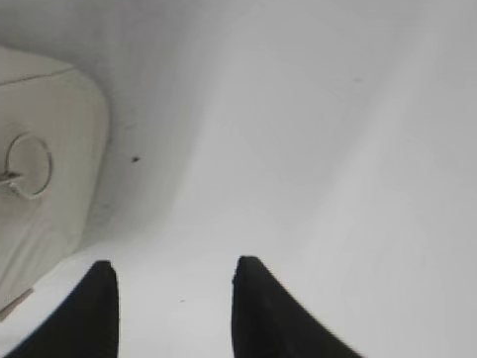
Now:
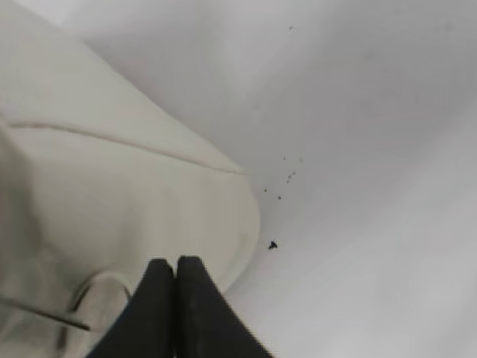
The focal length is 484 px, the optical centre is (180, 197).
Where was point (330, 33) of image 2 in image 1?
[160, 9]
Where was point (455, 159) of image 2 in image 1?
[251, 98]
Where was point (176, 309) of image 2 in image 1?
on the gripper
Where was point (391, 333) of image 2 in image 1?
[231, 211]
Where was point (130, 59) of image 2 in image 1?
[20, 39]
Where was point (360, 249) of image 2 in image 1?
[207, 164]
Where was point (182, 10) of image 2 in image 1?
out of view
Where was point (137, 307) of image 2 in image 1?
on the gripper
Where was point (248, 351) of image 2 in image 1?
on the gripper
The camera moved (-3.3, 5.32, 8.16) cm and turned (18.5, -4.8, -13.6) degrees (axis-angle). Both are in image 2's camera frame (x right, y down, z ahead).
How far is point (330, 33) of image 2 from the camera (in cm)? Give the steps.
Same point in image 1: (160, 9)
Lens distortion: small
With the camera's turn undone = (160, 9) rotated by (-18.5, 4.8, 13.6) degrees = (225, 178)
Parallax in y = 178 − 33 = 145 px
Pixels from centre = 178 − 197 = -19 px
Depth = (focal length × move down − pixels from centre × move ahead) / parallax = (484 × 5.32 − (-19) × 8.16) / 145 = (2574.88 − (-155.04)) / 145 = 2729.92 / 145 = 18.8 cm
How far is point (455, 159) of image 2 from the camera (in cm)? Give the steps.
Same point in image 1: (251, 98)
Lens distortion: small
With the camera's turn undone = (251, 98) rotated by (-18.5, 4.8, 13.6) degrees = (295, 279)
Parallax in x = 295 − 455 = -160 px
Pixels from centre = 295 − 180 = 115 px
Depth = (focal length × move right − pixels from centre × move ahead) / parallax = (484 × (-3.3) − 115 × 8.16) / (-160) = (-1597.2 − 938.4) / (-160) = -2535.6 / (-160) = 15.8 cm
